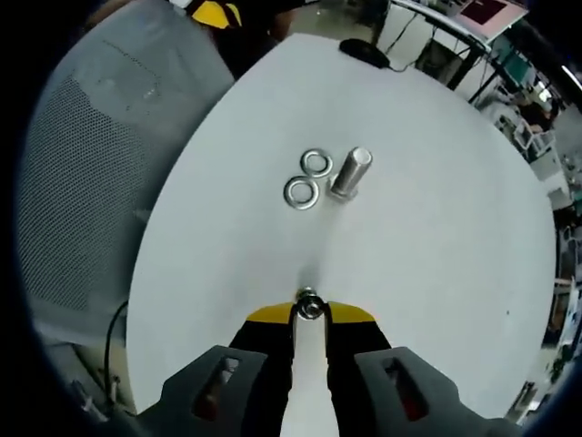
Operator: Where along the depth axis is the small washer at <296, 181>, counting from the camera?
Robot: roughly 196 millimeters
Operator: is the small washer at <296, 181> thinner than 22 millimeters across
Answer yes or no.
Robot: no
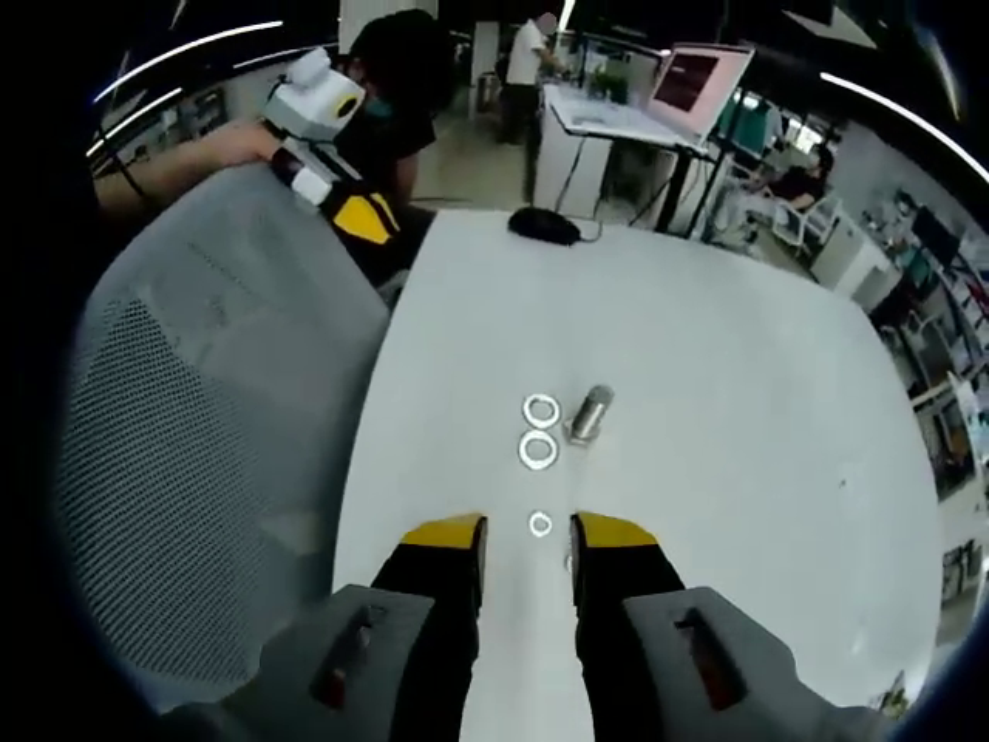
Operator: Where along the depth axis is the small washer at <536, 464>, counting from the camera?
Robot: roughly 268 millimeters
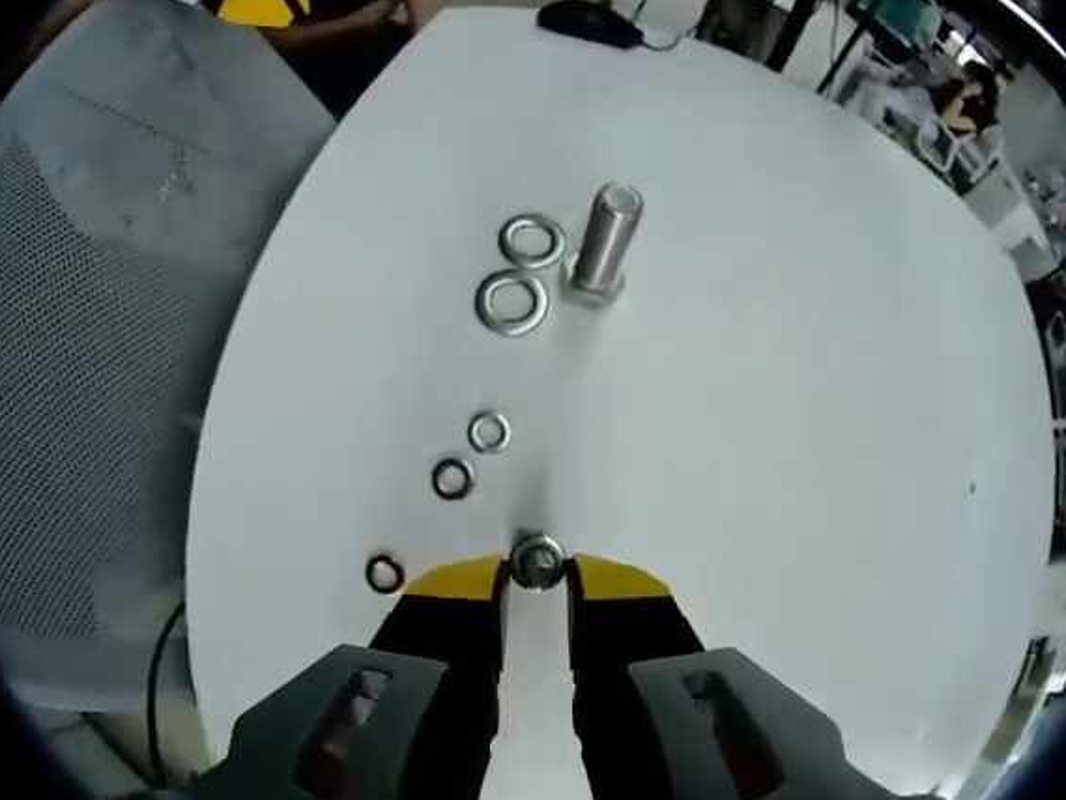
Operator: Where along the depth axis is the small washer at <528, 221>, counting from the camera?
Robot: roughly 208 millimeters
